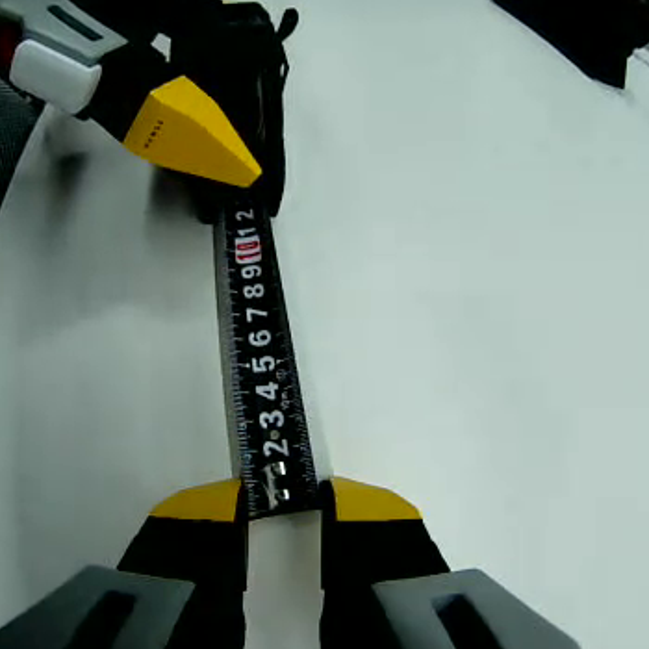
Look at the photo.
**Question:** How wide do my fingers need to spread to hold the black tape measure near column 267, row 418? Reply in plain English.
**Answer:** To grasp the black tape measure near column 267, row 418, the gripper must open about 0.9 inches.

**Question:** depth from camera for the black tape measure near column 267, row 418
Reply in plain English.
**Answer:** Along the camera's viewing axis, the black tape measure near column 267, row 418 is 4.5 inches out.

